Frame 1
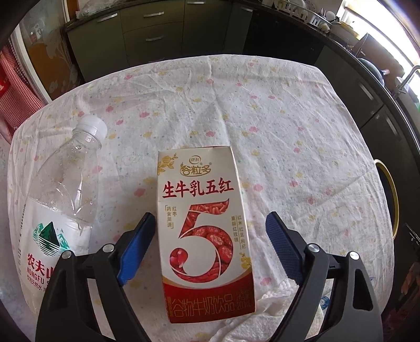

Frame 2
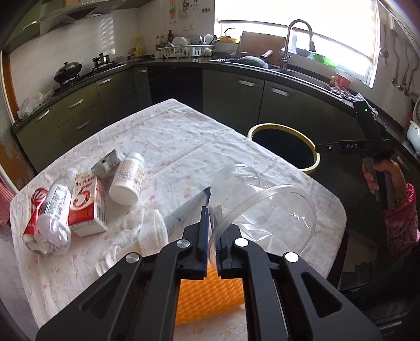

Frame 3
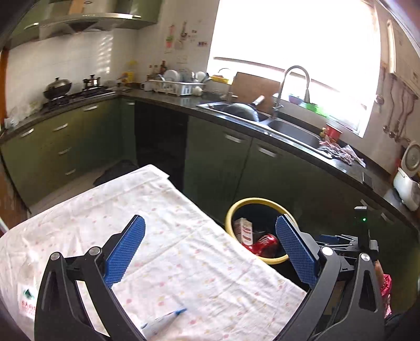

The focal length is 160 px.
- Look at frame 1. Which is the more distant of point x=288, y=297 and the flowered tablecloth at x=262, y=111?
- the flowered tablecloth at x=262, y=111
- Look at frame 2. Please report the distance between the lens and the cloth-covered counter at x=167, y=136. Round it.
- 36 cm
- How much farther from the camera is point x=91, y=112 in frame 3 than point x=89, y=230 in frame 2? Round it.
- 90 cm
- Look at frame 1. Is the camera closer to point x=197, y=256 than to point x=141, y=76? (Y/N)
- Y
